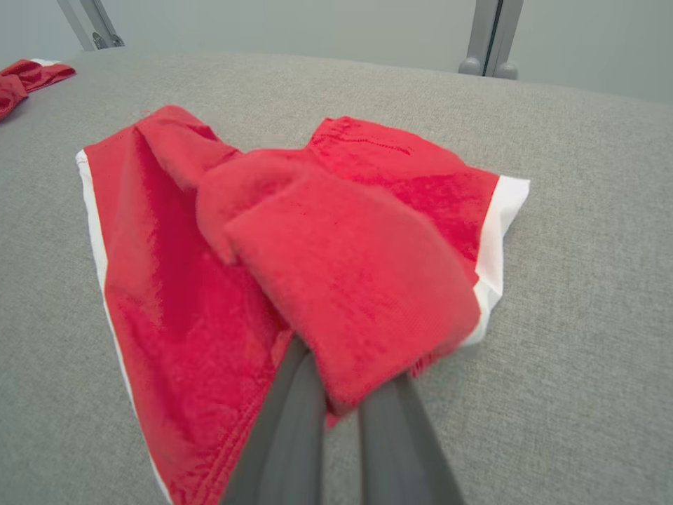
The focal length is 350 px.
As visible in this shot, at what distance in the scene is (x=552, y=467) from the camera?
0.143 metres

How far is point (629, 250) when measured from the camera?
0.201 metres

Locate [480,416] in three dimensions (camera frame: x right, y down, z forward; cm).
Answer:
(6.5, 7.4, 15.6)

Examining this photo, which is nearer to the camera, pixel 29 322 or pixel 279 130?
pixel 29 322

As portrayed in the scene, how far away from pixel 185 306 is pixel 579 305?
20.5 cm

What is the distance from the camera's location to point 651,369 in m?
0.160

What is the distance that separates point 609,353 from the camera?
0.547 ft

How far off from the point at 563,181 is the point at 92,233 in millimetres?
329

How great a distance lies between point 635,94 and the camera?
0.583m

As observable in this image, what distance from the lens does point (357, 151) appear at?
9.53 inches

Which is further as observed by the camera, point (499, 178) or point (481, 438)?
point (499, 178)

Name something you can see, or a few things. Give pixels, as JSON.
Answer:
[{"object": "garment", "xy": [329, 266]}]

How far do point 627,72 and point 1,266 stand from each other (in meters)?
0.865

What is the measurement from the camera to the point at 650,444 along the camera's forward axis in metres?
0.144

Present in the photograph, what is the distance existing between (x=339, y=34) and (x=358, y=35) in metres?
0.042

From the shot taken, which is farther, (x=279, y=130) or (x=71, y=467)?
(x=279, y=130)

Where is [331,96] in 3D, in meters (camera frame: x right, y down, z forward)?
(-0.004, -0.151, 0.335)

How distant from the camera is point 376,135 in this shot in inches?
9.75
